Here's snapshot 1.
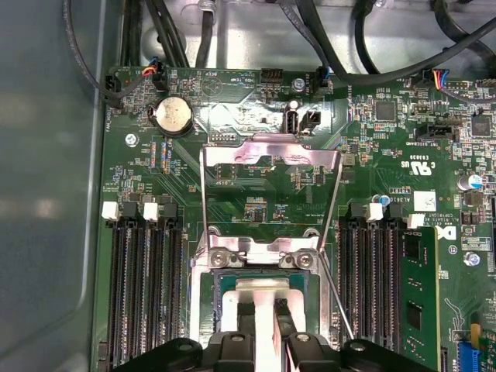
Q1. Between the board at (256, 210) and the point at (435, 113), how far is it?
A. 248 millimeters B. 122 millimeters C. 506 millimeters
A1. B

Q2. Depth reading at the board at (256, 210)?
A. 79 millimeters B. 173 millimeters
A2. B

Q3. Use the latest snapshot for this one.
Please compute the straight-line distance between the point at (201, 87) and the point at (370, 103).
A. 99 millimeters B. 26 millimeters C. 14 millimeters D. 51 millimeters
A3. A

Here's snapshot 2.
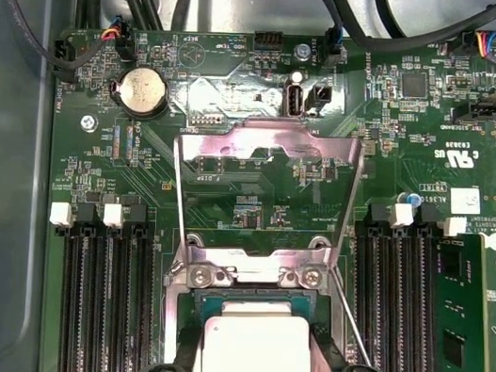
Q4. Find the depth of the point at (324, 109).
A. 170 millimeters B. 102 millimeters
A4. A

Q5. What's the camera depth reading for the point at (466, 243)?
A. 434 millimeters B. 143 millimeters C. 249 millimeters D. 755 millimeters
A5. B

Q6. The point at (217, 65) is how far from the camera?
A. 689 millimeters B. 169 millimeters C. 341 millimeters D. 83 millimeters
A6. B

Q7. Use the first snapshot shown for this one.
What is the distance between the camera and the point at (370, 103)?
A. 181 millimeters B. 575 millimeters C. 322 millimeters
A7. A

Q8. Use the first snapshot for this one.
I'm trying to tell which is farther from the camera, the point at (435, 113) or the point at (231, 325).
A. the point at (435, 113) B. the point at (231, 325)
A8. A

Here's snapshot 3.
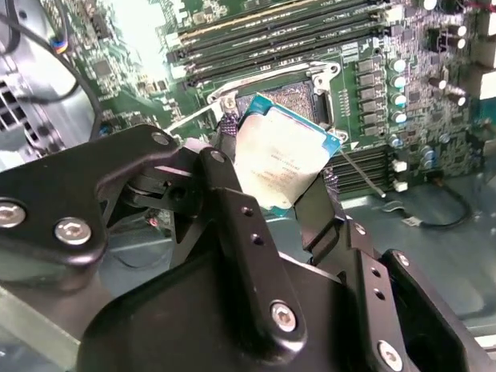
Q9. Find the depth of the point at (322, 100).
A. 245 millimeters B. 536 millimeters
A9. A

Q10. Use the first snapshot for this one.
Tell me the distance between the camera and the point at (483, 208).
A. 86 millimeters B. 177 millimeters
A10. B

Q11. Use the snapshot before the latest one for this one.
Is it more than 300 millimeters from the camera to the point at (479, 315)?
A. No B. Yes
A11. A

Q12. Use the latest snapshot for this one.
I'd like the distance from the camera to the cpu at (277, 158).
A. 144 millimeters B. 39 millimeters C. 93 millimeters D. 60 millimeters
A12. A

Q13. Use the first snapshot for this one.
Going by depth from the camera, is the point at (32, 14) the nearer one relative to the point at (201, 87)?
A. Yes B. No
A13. A

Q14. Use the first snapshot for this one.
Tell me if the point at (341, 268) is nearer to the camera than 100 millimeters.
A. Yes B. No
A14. B

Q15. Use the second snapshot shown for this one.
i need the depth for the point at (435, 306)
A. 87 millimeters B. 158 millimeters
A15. B

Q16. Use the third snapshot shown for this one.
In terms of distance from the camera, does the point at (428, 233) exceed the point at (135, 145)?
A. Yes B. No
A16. A

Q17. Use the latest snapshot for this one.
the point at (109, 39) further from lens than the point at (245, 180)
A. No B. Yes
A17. B

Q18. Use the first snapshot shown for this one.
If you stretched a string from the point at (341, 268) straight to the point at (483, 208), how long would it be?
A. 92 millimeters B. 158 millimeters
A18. A

